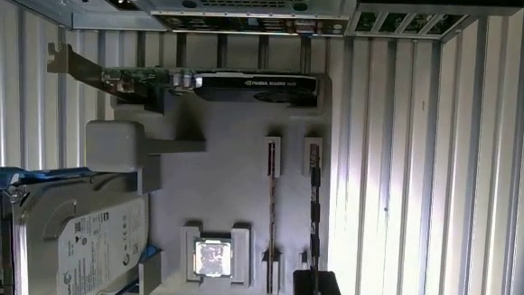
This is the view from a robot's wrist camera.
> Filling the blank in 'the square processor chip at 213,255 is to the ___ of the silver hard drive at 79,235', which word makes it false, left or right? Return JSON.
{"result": "left"}
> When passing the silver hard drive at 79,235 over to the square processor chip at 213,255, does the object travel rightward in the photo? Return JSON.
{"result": "yes"}
